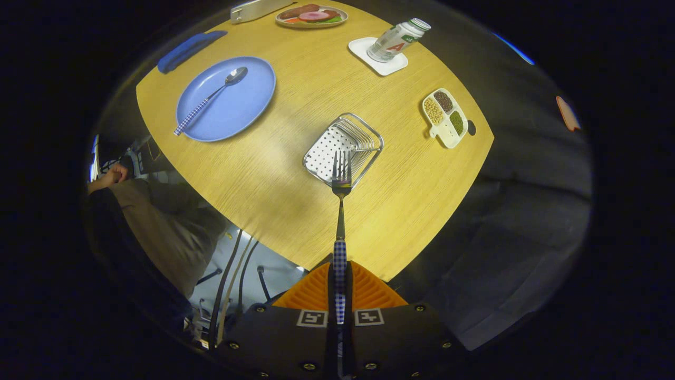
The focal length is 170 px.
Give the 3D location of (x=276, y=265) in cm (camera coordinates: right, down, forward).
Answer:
(-50.2, 59.8, 115.2)

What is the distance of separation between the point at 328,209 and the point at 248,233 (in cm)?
16.7

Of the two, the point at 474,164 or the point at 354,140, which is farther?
the point at 474,164

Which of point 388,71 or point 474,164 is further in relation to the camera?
point 474,164

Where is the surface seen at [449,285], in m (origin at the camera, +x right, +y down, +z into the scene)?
(0.466, 0.441, 0.552)

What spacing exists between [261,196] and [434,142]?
0.40 m

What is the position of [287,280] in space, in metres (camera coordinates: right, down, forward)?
(-0.440, 0.774, 1.199)

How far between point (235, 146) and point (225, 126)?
0.161 ft

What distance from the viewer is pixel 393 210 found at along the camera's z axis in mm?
370

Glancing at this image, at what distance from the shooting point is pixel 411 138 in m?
0.34

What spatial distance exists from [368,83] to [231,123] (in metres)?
0.28

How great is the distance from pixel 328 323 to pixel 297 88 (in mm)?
364

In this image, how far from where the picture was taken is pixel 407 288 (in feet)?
2.23

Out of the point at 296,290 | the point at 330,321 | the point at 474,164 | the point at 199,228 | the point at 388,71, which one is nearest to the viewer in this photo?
the point at 330,321

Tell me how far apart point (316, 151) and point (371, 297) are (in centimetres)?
26.3

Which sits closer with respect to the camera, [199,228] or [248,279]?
[199,228]

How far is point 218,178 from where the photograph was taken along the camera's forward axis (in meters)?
0.25

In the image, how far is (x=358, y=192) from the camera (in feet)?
1.10

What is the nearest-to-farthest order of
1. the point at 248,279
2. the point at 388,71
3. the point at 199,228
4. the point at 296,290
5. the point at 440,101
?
the point at 296,290
the point at 388,71
the point at 440,101
the point at 199,228
the point at 248,279

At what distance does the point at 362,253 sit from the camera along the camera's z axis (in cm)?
37.8

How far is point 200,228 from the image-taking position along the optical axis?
0.37m

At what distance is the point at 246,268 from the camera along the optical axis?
3.575 feet

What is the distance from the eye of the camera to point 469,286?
1.525 ft
